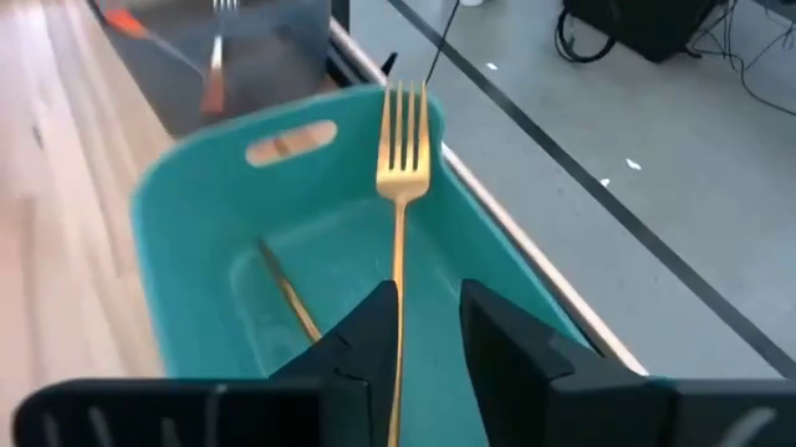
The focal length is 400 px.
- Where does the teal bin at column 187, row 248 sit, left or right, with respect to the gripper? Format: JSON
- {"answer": "left"}
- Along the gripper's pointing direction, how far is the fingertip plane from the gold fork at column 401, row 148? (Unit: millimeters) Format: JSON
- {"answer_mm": 109}
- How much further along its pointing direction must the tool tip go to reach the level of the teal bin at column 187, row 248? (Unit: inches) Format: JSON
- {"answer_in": 2.8}
